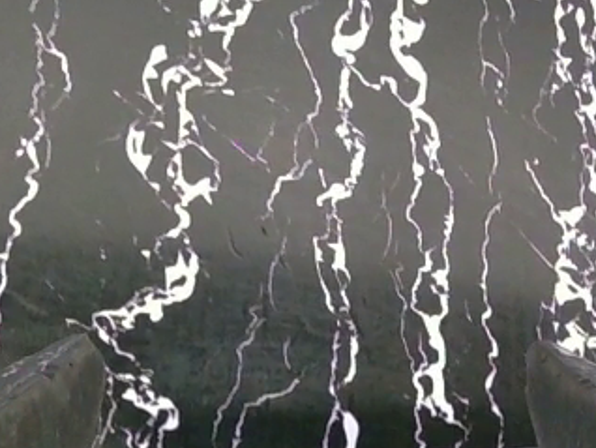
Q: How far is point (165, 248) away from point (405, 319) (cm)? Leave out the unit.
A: 14.4
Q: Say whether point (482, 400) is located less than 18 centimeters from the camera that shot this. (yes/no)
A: no
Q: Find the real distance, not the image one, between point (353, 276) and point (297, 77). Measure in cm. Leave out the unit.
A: 12.7
